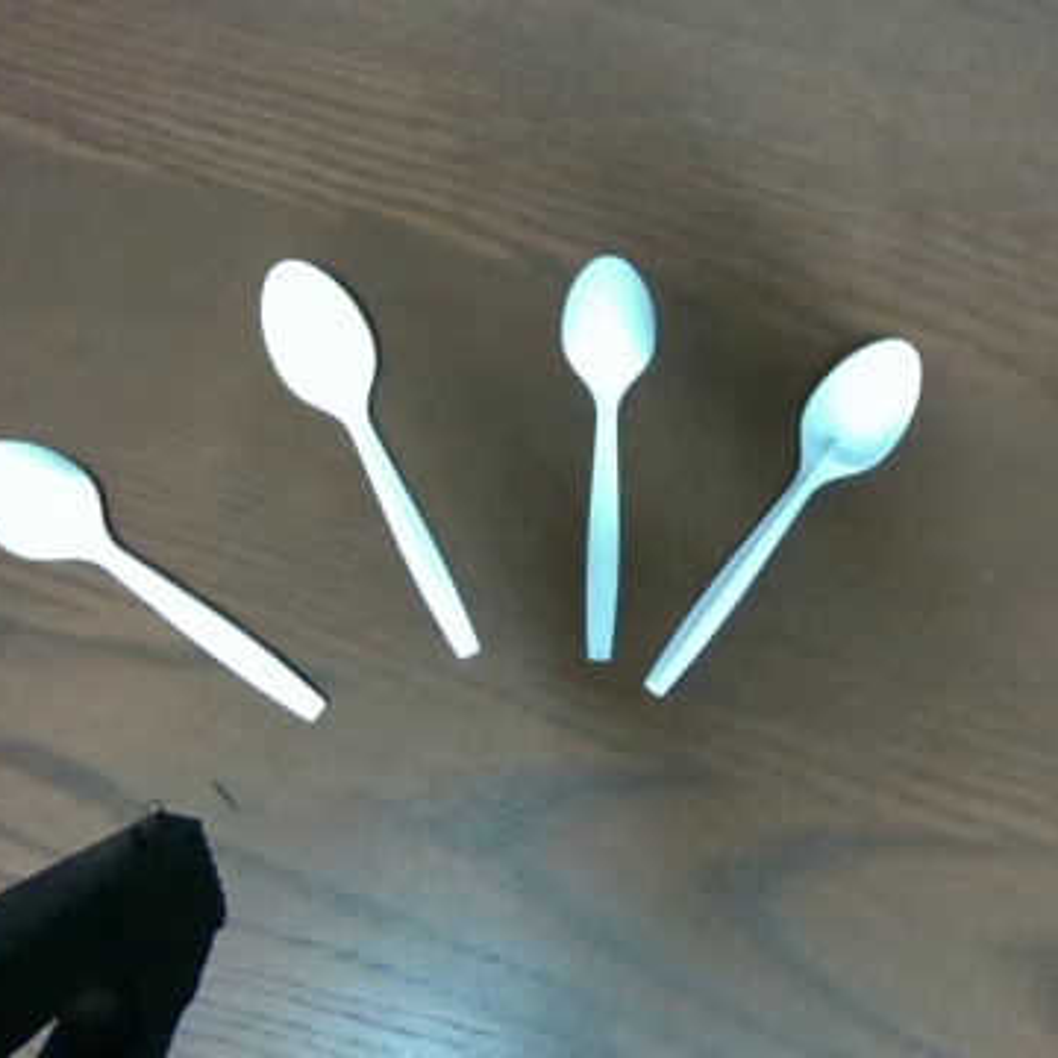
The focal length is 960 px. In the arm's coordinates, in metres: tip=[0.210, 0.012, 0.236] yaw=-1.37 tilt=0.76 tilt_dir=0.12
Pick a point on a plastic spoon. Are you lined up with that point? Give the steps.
Plastic spoon: at (318, 333)
Where the gripper would land if lowered straight down: (586, 841)
Error right in the picture ~ -0.108 m
Error up in the picture ~ 0.184 m
Picture right, in the arm's axes = (cos(yaw), sin(yaw)) = (cos(-1.37), sin(-1.37)) = (0.199, -0.980)
Picture up, in the arm's axes = (-sin(yaw), cos(yaw)) = (0.980, 0.199)
Move = error right * picture right + error up * picture up = -0.108 * (0.199, -0.980) + 0.184 * (0.980, 0.199) = (0.159, 0.142) m
New position = tip + move = (0.210, 0.012) + (0.159, 0.142) = (0.369, 0.154) m
Length of the move = sqrt(0.159**2 + 0.142**2) = 0.213 m
Lined up (within 0.02 m)? 0.213 >= 0.02, so no
